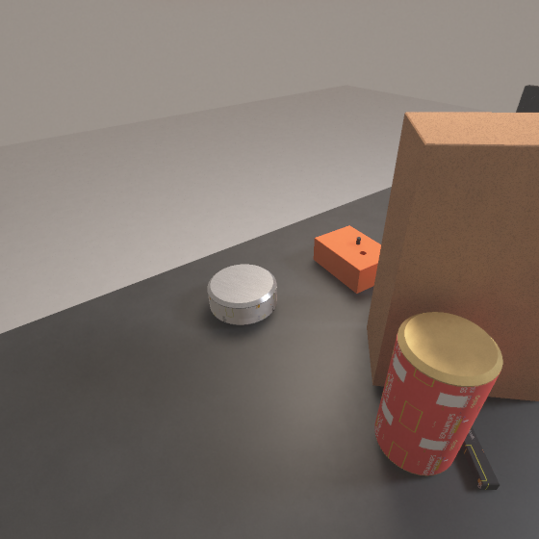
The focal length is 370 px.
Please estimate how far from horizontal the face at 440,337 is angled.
0 deg
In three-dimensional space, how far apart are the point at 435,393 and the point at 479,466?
11.2 centimetres
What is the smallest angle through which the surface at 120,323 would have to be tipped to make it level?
0 deg
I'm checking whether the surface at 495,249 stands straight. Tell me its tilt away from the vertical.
0 deg
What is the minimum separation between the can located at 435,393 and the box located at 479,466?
0.4 centimetres
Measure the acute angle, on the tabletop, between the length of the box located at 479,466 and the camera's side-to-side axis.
90 deg
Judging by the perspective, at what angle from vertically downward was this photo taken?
54 deg
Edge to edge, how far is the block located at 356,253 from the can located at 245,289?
9.1 centimetres
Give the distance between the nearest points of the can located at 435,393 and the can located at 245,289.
16.5 centimetres
